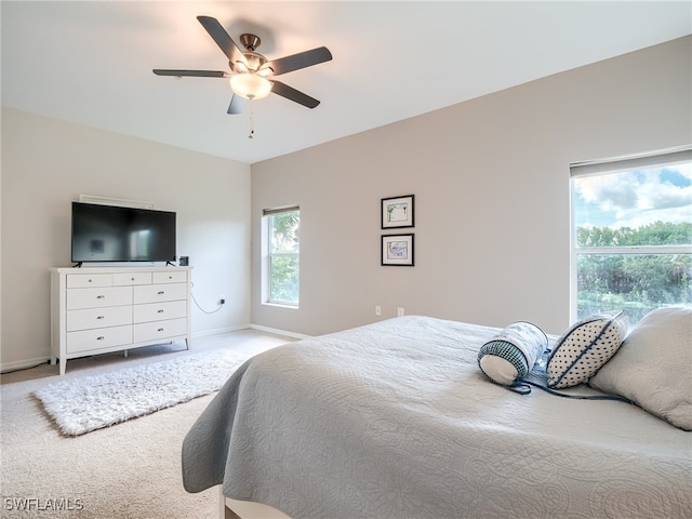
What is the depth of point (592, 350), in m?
1.033
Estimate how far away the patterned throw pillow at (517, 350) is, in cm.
109.8
